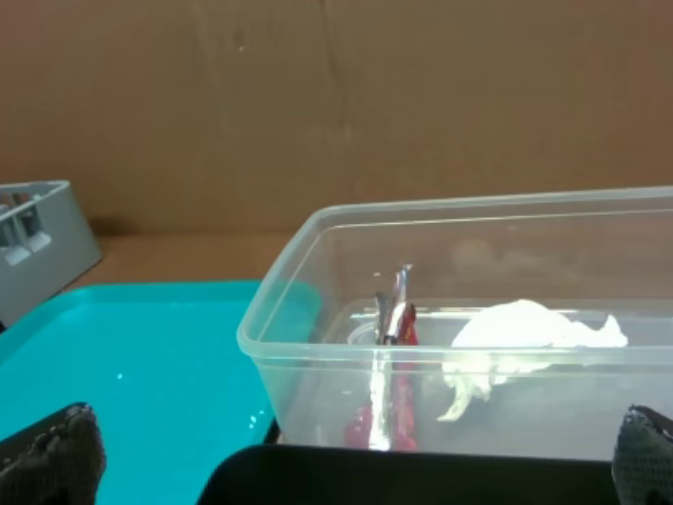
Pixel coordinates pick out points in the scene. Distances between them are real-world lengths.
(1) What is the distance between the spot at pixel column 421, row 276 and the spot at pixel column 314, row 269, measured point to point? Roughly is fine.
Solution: 9 centimeters
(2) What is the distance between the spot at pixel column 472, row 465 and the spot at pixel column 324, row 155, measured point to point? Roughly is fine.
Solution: 43 centimeters
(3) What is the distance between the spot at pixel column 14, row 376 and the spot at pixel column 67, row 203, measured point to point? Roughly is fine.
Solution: 25 centimeters
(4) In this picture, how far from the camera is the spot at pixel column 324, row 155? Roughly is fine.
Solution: 63 centimeters
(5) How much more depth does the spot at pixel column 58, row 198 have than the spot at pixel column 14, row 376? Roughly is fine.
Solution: 17 centimeters
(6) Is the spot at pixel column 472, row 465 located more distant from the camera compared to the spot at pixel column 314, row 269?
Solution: No
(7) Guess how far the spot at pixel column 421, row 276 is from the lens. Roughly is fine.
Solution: 44 centimeters
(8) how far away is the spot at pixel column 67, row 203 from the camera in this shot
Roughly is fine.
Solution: 66 centimeters
